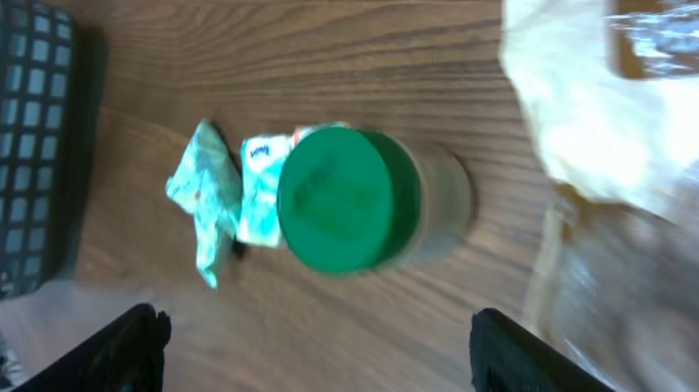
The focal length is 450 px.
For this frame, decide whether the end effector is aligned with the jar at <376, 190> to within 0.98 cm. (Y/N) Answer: N
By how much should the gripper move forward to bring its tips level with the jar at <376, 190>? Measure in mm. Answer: Looks like 89 mm.
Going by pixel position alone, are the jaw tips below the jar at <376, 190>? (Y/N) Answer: Y.
